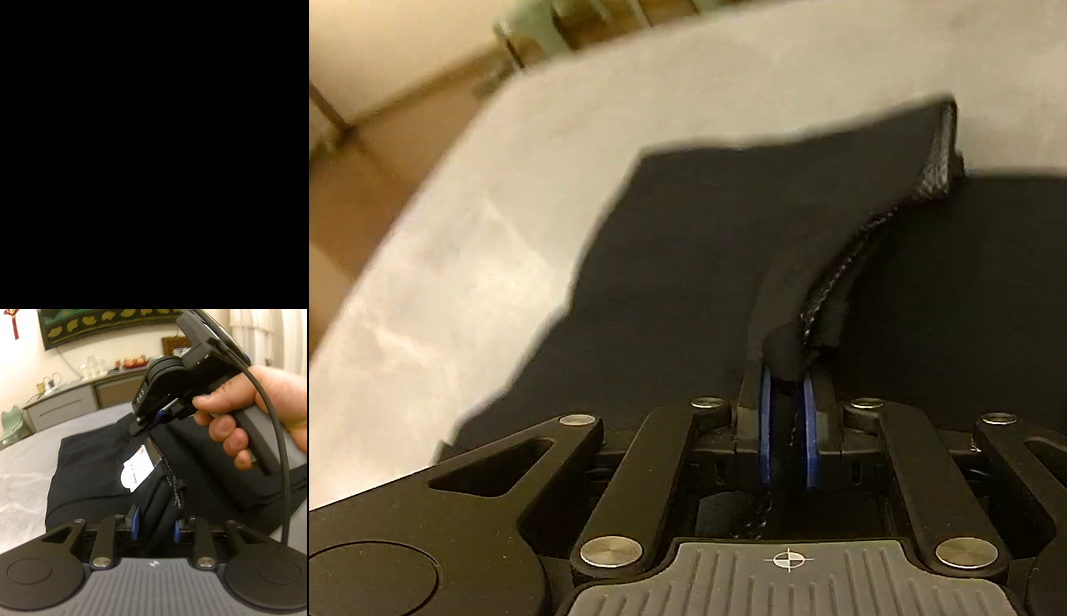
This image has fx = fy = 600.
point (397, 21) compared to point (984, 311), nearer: point (984, 311)
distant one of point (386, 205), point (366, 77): point (366, 77)
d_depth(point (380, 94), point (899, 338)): 3.44 meters
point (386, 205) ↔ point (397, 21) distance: 1.33 meters
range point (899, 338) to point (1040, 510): 0.11 meters
